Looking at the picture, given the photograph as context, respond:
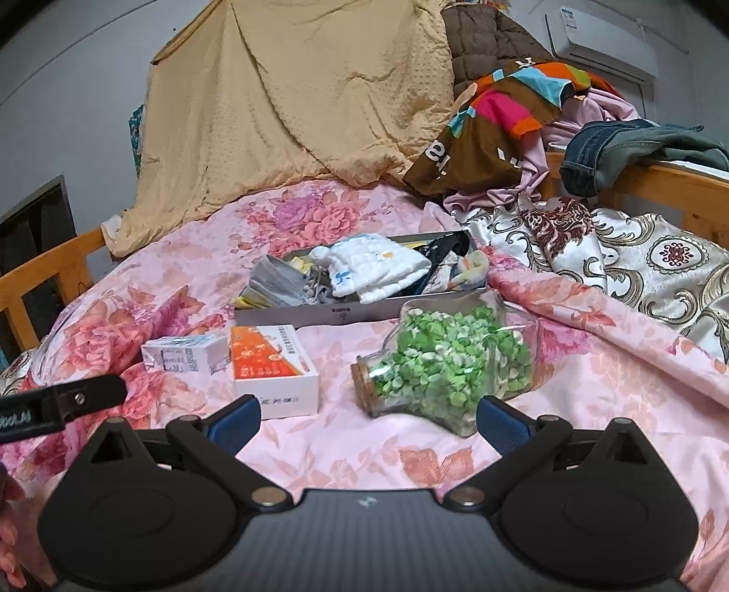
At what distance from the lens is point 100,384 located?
0.444ft

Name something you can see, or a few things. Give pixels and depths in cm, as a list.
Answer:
- tray (319, 314): 43.6 cm
- white cloth (378, 269): 41.0 cm

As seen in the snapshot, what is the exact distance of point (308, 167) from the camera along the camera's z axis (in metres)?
0.90

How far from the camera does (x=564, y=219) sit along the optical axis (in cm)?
43.3

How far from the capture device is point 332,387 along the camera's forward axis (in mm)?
332

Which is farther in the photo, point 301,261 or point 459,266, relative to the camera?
point 301,261

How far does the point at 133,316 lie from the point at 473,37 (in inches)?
43.62

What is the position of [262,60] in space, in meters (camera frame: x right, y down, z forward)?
(-0.393, -0.949, 0.944)

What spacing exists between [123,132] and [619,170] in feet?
5.76

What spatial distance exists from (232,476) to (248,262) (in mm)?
671

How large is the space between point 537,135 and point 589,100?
0.21 m

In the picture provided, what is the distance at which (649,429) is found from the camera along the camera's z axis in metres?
0.18

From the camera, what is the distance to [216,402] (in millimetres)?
297

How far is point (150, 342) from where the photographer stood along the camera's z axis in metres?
0.38

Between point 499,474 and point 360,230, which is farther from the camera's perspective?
point 360,230

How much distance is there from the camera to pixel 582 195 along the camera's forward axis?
451 mm

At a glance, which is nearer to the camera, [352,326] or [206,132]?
[352,326]

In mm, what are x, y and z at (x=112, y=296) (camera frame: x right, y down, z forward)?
(-406, -32, 423)
